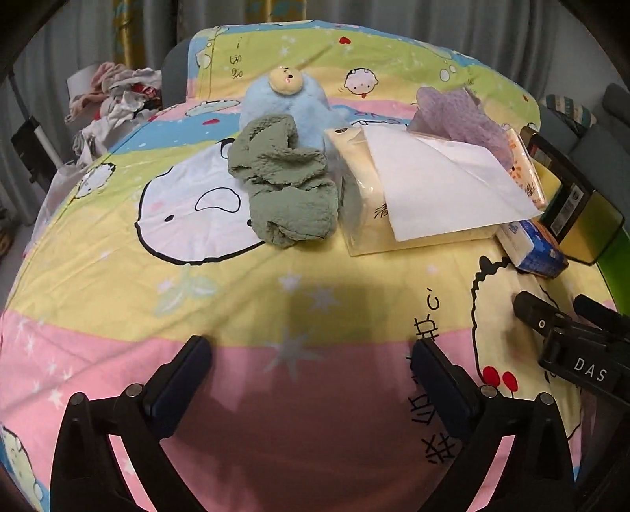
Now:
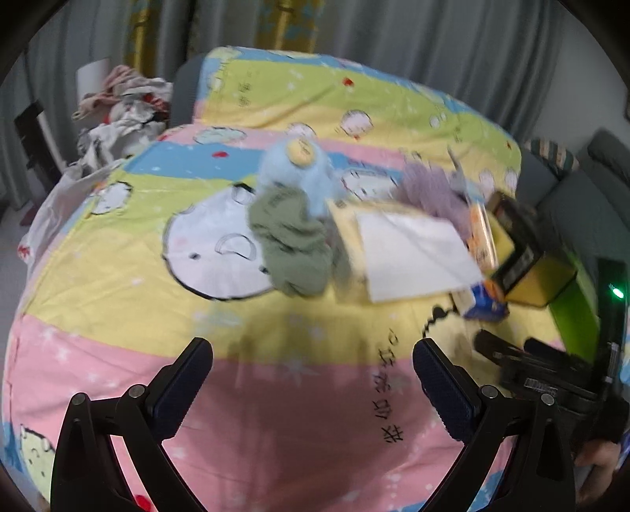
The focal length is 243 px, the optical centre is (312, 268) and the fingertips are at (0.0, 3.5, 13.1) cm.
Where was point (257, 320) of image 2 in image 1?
[238, 285]
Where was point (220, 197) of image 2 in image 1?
[204, 155]
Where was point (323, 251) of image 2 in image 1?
[324, 186]
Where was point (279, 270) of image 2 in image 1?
[263, 213]
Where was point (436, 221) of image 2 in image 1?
[468, 144]
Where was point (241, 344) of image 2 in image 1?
[214, 321]
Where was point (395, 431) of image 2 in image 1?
[443, 444]
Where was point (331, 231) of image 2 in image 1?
[335, 167]
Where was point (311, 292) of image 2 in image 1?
[308, 235]
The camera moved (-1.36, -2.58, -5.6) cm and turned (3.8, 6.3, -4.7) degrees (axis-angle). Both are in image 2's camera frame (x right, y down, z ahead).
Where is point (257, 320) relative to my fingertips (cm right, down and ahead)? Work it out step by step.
In image 1: (238, 285)
Lens distortion: small
Without the rotation = (238, 285) rotated by (-3.8, -6.3, 4.7) degrees = (205, 295)
Parallax in x = 205 - 257 = -52 px
Pixels from centre = 205 - 312 = -107 px
Depth = (focal length * move right - pixels from centre * move ahead) / parallax = (243 * (-1.36) - (-107) * (-5.6)) / (-52) = (-330.48 - 599.2) / (-52) = -929.68 / (-52) = 17.9 cm
Right of the camera: about -4.2 cm
Down from the camera: about 3.9 cm
From the fingertips = (right, down, depth) - fingertips = (-4.2, 3.9, 17.9) - (0.0, 3.5, 13.1) = (-4.2, 0.4, 4.8) cm
Would the fingertips close on that exact spot? no
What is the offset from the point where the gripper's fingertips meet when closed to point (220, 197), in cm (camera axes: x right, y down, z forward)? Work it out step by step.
In image 1: (204, 155)
Lens distortion: too large to triangulate
Estimated depth: about 25.1 cm
Right of the camera: about -10.4 cm
Down from the camera: about -8.0 cm
From the fingertips = (right, down, depth) - fingertips = (-10.4, -8.0, 25.1) - (0.0, 3.5, 13.1) = (-10.4, -11.5, 12.0) cm
Would the fingertips close on that exact spot? no
